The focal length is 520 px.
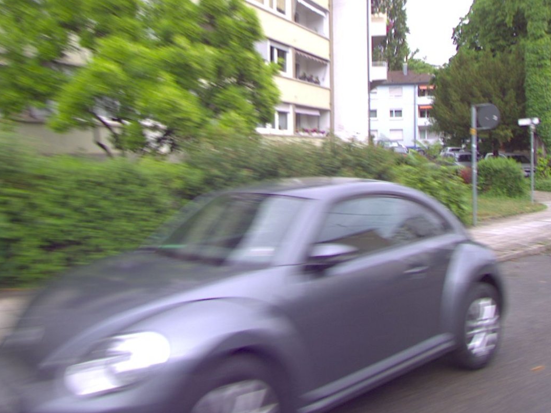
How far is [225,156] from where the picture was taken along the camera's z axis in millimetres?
8148

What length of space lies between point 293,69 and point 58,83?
1696 centimetres

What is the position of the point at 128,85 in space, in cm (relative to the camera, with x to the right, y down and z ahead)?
(-255, -201, 881)

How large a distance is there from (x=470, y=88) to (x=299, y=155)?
77.1ft

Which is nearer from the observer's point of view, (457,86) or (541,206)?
(541,206)

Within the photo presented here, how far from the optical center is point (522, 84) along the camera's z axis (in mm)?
27584

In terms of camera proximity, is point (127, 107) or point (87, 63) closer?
point (87, 63)

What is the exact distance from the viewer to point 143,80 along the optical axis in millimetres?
8995

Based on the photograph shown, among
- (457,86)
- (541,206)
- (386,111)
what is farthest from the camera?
(386,111)

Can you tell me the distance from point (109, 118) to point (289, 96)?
54.2 ft

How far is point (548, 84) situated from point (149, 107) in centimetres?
2354

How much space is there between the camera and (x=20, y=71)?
10.2 m

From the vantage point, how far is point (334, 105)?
32414 millimetres

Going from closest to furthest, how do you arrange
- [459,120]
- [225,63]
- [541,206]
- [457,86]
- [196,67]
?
[196,67] < [225,63] < [541,206] < [459,120] < [457,86]

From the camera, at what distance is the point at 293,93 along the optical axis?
25.9 meters

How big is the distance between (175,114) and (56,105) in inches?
87.4

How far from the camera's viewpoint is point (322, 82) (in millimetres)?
30210

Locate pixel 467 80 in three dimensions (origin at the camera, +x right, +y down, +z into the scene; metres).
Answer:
(10.47, -6.69, 28.78)

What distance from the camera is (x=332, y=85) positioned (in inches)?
1183

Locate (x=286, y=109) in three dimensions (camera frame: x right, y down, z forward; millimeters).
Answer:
(535, -4633, 25592)

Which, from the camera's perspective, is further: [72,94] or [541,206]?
[541,206]

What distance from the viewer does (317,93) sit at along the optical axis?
28.4m

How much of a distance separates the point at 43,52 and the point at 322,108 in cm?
2157
